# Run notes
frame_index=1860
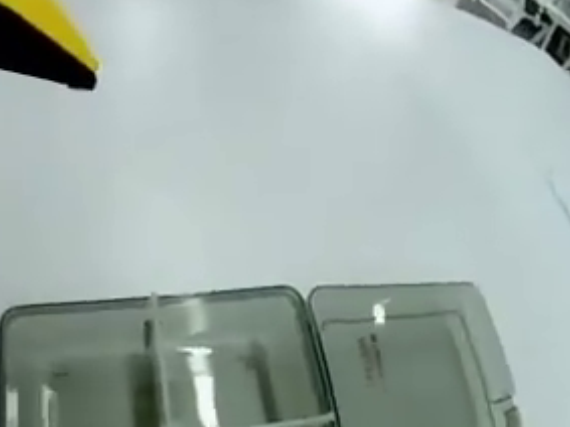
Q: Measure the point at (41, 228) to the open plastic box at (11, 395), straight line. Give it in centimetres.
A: 11.3 centimeters
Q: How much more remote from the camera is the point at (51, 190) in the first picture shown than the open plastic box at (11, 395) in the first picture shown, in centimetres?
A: 10.8 centimeters
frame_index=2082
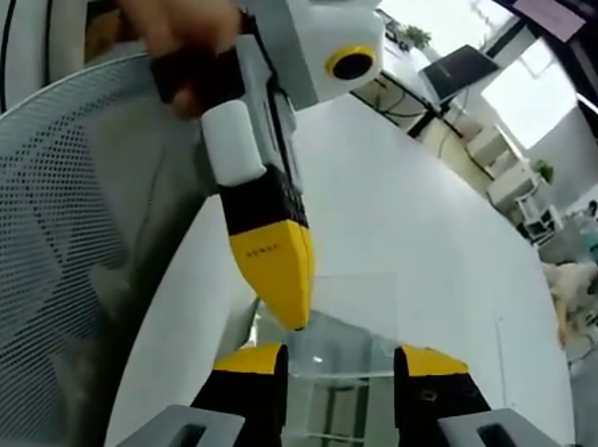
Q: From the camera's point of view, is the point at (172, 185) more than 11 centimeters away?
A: yes
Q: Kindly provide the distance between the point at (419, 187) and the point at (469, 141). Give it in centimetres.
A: 459.5 centimeters
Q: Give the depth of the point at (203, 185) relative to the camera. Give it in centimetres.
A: 30.7 centimeters
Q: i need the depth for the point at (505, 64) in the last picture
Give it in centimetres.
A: 317.1 centimeters
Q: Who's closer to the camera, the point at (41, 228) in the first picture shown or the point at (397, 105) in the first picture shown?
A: the point at (41, 228) in the first picture shown
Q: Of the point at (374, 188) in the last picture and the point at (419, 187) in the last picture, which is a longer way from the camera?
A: the point at (419, 187) in the last picture
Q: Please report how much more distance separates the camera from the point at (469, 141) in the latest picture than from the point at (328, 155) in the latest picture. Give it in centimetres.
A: 362.0 centimeters
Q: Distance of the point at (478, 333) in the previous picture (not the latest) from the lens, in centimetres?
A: 20.8 centimeters
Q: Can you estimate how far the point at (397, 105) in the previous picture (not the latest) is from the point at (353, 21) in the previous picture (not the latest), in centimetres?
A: 19.2 centimeters
